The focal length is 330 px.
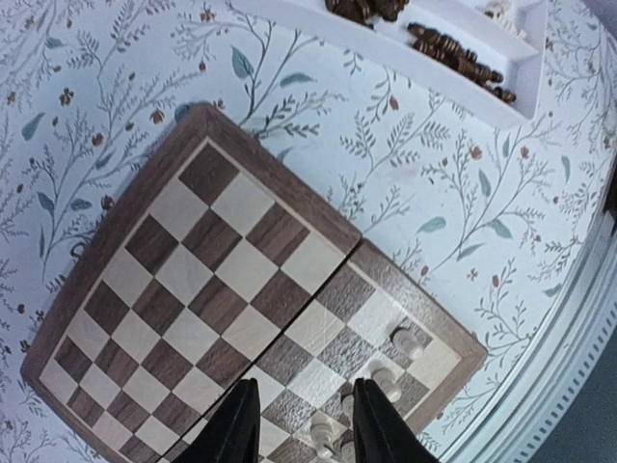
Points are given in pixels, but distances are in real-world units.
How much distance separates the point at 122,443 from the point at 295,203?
240mm

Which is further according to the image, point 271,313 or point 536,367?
point 536,367

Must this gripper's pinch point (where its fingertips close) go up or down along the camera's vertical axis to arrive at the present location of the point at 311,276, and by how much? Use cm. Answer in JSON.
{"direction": "up", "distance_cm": 2.0}

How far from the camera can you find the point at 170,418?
0.203 meters

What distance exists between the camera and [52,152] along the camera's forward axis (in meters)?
0.220

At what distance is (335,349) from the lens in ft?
0.688

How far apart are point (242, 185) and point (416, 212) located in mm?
129

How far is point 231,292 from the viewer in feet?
0.674

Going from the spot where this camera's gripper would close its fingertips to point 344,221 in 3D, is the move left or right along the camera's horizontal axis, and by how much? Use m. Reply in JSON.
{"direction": "right", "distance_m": 0.024}

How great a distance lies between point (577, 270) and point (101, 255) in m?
0.421

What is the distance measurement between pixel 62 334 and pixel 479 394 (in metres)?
0.358

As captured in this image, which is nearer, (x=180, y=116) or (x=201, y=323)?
(x=201, y=323)

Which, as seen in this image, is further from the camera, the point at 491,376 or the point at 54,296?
the point at 491,376

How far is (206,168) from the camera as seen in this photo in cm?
20.4

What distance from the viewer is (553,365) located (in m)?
0.250

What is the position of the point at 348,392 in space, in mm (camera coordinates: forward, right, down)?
(211, 30, 117)

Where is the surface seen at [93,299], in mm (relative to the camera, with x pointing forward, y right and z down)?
(200, -154, 53)

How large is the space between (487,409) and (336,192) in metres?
0.248

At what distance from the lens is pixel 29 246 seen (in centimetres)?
21.9

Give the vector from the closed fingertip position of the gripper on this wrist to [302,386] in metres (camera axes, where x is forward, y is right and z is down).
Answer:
(0.115, -0.003, 0.058)

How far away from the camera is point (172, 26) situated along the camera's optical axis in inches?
8.87

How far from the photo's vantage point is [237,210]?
0.674 feet

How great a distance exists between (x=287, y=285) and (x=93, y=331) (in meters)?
0.151

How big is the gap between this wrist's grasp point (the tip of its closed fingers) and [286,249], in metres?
0.120

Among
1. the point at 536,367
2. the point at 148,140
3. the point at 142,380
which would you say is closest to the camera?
the point at 142,380

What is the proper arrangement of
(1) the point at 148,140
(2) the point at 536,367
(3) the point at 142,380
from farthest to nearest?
(2) the point at 536,367 → (1) the point at 148,140 → (3) the point at 142,380

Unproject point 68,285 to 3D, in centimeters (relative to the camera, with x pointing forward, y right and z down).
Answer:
(19.9, -17.6, 4.3)
